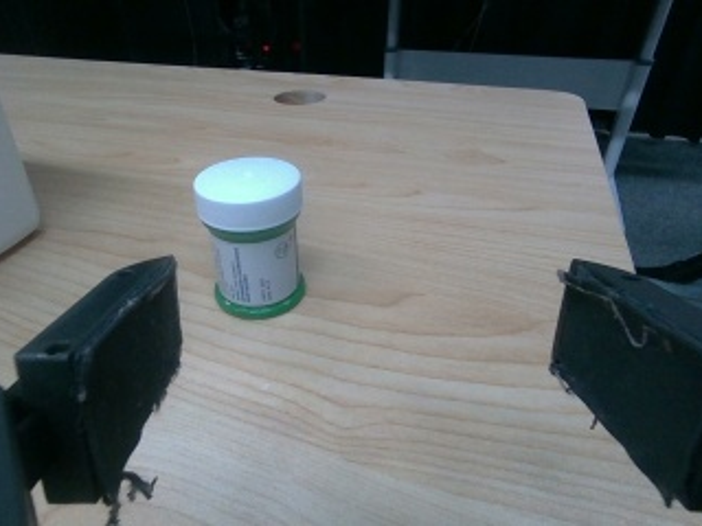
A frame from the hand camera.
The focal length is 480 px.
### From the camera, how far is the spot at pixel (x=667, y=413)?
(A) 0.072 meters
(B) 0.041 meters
(A) 0.072 meters

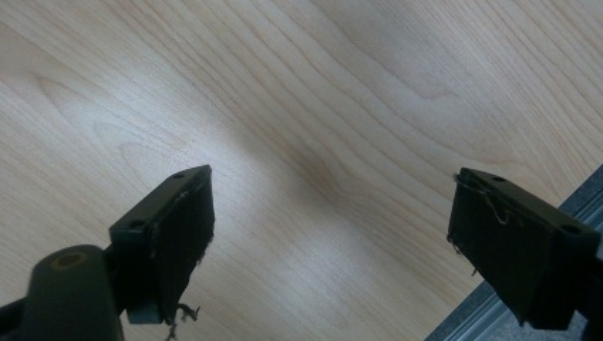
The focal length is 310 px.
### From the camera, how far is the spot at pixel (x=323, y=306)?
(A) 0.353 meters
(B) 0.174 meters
(B) 0.174 meters

